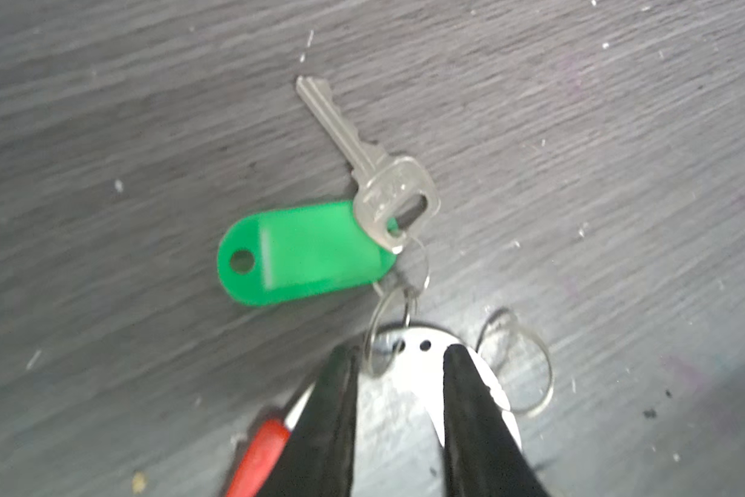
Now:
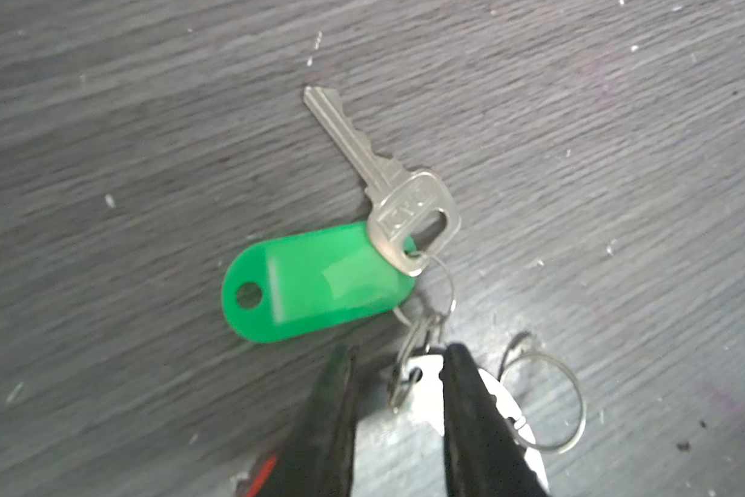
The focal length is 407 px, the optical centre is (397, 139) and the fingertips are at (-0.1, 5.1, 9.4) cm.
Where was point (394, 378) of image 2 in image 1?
[373, 342]
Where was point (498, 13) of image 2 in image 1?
[478, 12]
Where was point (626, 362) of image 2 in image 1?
[597, 336]
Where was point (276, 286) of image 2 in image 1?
[267, 255]
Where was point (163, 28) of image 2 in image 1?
[166, 27]
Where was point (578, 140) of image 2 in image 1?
[552, 131]
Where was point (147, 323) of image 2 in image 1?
[155, 297]
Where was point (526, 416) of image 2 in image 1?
[503, 384]
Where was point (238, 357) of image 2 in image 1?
[237, 329]
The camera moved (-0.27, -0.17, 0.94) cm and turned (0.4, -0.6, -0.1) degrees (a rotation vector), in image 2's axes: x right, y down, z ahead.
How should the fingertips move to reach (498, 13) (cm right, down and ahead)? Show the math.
Match in image 1: (478, 12)
Lens distortion: small
With the camera's turn undone = (478, 12) rotated by (-0.4, 0.6, 0.1) degrees = (482, 15)
Disparity in x = 482 - 498 = -16 px
Pixels from centre = 482 - 397 = 85 px
Depth = (focal length · move right - pixels from centre · move ahead) / disparity = (407 · (-0.27) - 85 · 0.94) / (-16) = (-109.89 - 79.9) / (-16) = -189.79 / (-16) = 11.9 cm
Right of the camera ≈ 3.0 cm
Down from the camera ≈ -3.4 cm
Offset = (right, down, depth) - fingertips = (3.0, -3.4, 11.9) - (-0.1, 5.1, 9.4) = (3.1, -8.5, 2.5) cm
Would closing now pinch that exact spot? no
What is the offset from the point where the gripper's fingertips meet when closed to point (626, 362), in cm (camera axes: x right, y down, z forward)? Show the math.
Match in image 1: (597, 336)
Lens distortion: small
With the camera's turn undone = (597, 336) rotated by (-0.4, 0.6, 0.1) degrees = (603, 341)
Disparity in x = 603 - 626 = -23 px
Pixels from centre = 603 - 397 = 206 px
Depth = (focal length · move right - pixels from centre · move ahead) / disparity = (407 · (-0.27) - 206 · 0.94) / (-23) = (-109.89 - 193.64) / (-23) = -303.53 / (-23) = 13.2 cm
Right of the camera ≈ 7.4 cm
Down from the camera ≈ 6.8 cm
Offset = (right, down, depth) - fingertips = (7.4, 6.8, 13.2) - (-0.1, 5.1, 9.4) = (7.5, 1.7, 3.8) cm
Would closing now pinch that exact spot? no
